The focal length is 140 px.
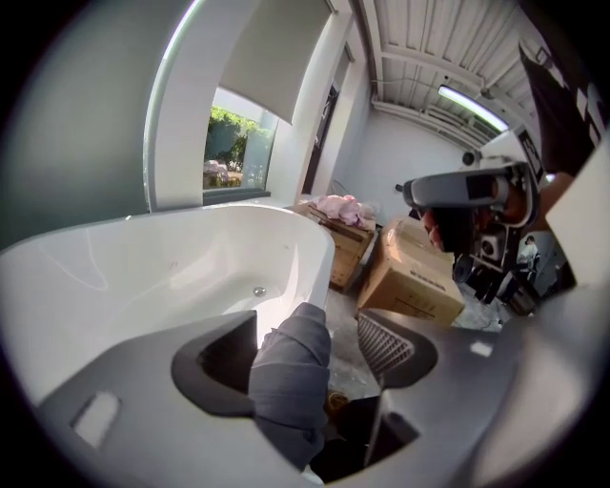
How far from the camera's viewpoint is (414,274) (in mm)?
647

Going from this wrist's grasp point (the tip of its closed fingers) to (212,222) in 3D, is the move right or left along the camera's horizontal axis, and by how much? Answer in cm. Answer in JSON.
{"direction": "left", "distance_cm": 43.9}

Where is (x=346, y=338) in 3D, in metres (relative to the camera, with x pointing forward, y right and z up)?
(0.709, 0.218, -0.552)

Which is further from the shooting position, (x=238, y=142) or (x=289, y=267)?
(x=238, y=142)

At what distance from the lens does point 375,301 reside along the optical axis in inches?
29.23

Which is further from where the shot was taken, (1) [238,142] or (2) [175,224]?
(1) [238,142]

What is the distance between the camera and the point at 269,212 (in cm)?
77.2

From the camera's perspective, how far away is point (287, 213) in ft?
2.56

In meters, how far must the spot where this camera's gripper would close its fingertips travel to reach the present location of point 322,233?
0.53

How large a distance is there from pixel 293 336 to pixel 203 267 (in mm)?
629

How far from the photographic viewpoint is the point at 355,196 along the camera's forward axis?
3017 millimetres

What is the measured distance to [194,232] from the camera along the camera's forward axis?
50.8 centimetres

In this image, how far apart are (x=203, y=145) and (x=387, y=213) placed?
329.4 cm

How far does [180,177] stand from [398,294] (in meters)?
1.13

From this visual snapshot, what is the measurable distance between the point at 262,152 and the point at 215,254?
0.99 meters

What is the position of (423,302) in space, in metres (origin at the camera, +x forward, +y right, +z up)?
(0.602, 0.611, -0.321)

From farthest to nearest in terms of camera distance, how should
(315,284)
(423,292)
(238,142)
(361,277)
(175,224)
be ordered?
1. (361,277)
2. (238,142)
3. (423,292)
4. (175,224)
5. (315,284)

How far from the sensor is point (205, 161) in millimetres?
733

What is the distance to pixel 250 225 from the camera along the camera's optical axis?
74.1 cm

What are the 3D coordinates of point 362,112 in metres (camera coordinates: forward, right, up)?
(1.811, 0.908, 2.150)

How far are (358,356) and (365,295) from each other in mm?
356

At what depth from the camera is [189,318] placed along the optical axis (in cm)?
48.1

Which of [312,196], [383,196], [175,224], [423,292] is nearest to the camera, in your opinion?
[175,224]

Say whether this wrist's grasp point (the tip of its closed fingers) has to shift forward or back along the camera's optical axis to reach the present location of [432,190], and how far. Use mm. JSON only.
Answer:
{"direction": "back", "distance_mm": 26}

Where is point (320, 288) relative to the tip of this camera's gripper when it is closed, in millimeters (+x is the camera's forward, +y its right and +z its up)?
(197, 20, -49)

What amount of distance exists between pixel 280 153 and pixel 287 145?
9.5cm

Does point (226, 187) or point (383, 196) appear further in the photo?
point (383, 196)
